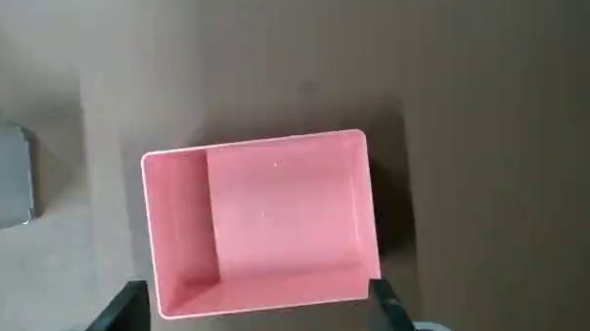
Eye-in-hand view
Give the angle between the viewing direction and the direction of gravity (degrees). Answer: approximately 3°
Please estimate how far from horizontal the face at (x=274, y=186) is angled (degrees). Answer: approximately 1°
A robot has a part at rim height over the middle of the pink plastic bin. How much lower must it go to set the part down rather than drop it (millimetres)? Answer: approximately 94 mm
